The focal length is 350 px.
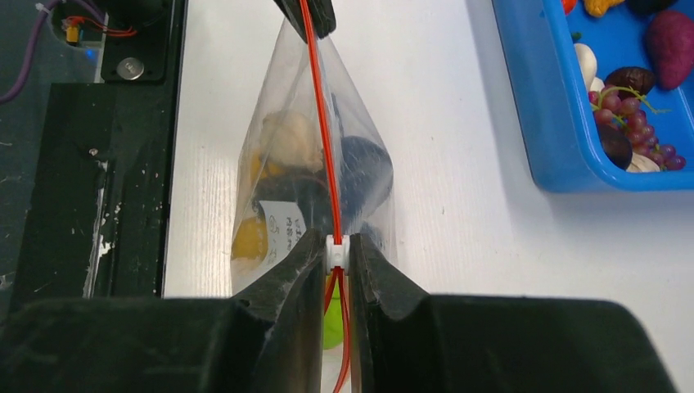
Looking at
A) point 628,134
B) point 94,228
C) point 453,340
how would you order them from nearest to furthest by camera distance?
point 453,340
point 94,228
point 628,134

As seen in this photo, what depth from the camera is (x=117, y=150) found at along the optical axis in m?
0.387

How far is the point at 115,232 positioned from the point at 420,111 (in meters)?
0.367

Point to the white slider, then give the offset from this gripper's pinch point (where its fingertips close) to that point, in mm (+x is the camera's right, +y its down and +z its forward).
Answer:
(335, 251), offset (-1, 3, -19)

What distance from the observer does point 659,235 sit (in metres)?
0.420

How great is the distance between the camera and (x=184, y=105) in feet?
1.349

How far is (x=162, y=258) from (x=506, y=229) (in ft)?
1.245

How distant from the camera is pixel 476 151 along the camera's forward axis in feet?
1.402

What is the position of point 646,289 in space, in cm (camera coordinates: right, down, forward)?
(34.7, 10.8, 40.0)

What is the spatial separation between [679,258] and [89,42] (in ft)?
2.455

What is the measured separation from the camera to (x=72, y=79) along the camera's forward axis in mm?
405

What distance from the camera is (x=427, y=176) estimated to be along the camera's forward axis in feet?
1.355

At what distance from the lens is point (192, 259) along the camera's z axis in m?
0.365

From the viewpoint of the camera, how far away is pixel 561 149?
35.9 centimetres

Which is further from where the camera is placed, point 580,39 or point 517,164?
point 580,39

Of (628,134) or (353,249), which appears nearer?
(353,249)

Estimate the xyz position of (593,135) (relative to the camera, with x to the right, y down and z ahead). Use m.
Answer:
(0.217, -0.051, 0.304)

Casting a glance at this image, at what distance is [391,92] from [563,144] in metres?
0.199
